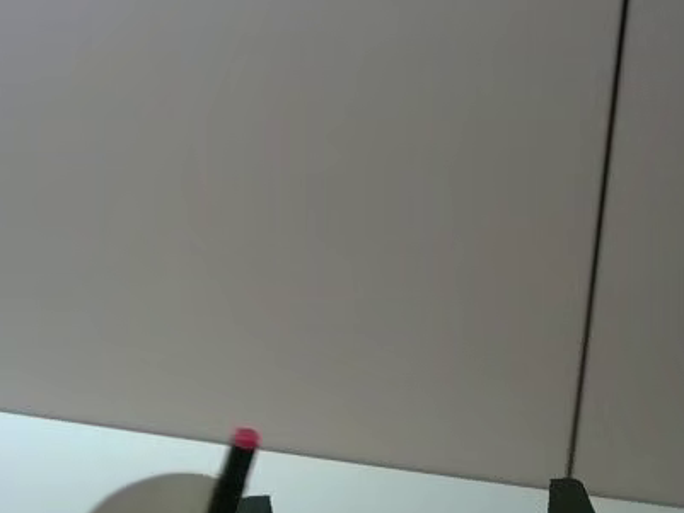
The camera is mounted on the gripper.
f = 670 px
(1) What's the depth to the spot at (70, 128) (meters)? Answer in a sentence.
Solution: From the lens, the spot at (70, 128) is about 0.555 m away.
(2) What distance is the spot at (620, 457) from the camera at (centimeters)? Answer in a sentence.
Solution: From the lens, the spot at (620, 457) is about 50.8 cm away.
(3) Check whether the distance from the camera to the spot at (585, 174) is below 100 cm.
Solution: Yes
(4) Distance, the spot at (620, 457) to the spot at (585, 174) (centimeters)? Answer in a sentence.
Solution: A straight line from the spot at (620, 457) to the spot at (585, 174) would be 23.1 cm long.
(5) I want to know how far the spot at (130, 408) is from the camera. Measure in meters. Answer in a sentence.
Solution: From the viewpoint of this photo, the spot at (130, 408) is 0.642 m away.
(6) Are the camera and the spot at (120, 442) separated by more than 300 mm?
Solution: Yes
